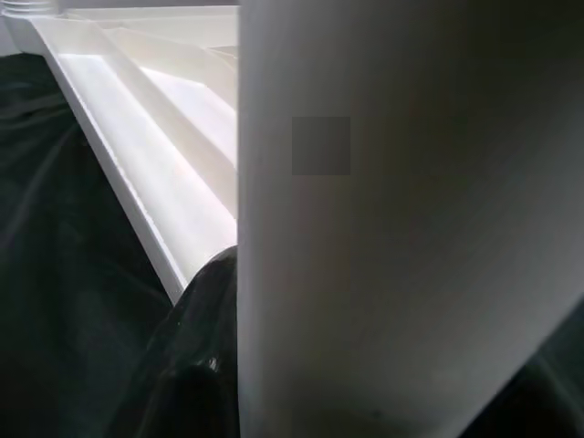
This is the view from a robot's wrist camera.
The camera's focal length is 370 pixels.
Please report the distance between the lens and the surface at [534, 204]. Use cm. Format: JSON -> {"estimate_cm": 5.1}
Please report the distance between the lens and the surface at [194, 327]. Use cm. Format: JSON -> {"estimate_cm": 6.0}
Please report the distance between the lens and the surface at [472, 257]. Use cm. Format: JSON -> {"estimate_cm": 5.4}
